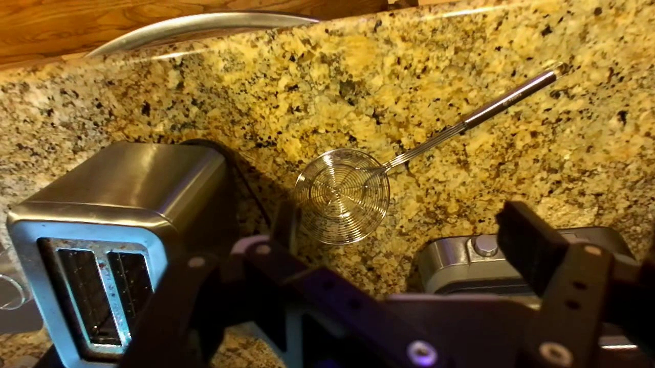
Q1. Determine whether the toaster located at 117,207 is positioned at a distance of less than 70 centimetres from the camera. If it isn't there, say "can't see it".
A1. Yes.

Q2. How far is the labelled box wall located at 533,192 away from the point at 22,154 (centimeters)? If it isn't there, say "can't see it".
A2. can't see it

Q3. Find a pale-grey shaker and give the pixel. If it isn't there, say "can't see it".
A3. can't see it

